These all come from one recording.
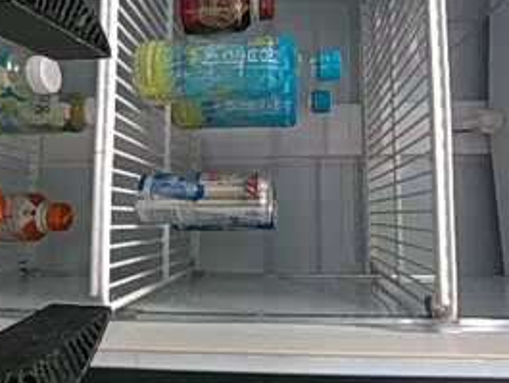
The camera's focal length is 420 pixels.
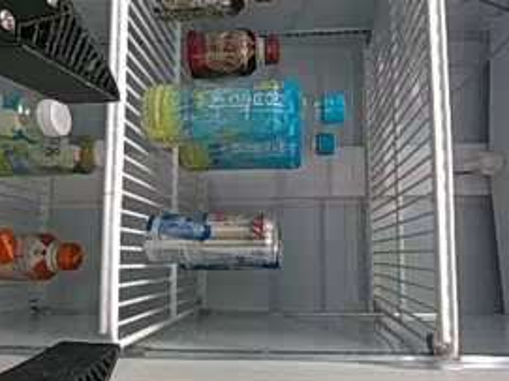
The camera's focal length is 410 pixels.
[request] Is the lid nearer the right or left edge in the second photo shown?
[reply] left
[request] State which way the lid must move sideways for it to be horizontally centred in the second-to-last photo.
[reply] right
